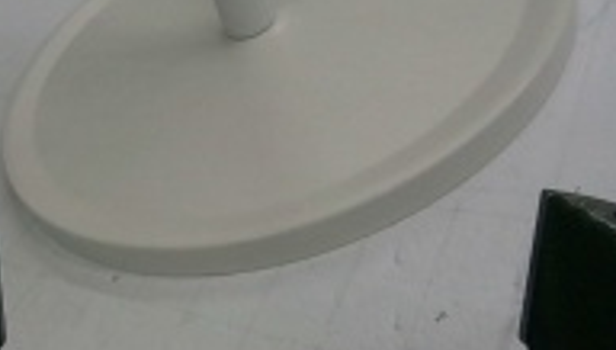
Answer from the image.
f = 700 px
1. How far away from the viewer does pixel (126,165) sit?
22.0 cm
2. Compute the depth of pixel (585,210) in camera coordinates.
9.4 cm
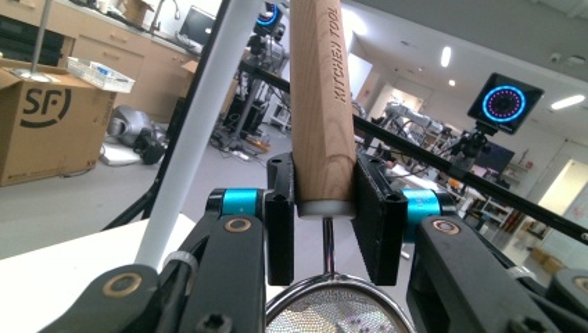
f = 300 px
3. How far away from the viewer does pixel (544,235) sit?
521.5 cm
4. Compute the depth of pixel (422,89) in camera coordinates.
508.3 cm
